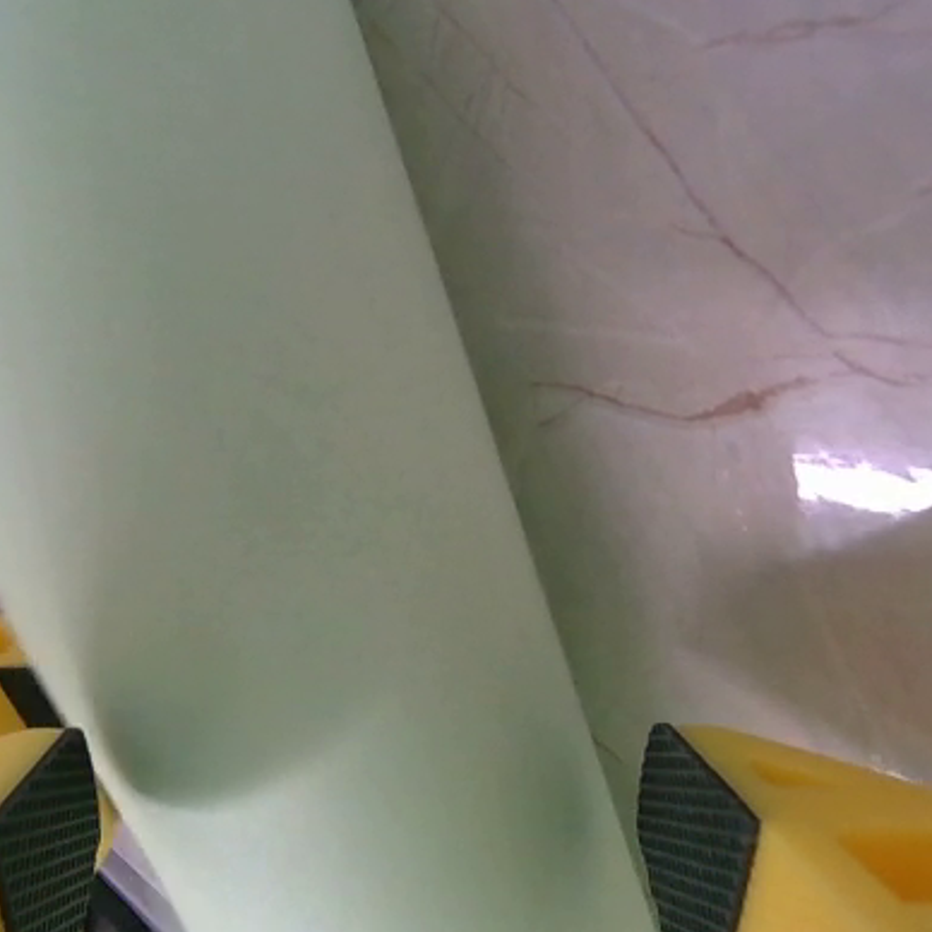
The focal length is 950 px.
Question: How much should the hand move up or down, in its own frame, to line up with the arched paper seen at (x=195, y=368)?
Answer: up 1.5 inches

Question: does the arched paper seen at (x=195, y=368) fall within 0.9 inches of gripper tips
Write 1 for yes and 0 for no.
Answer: 0

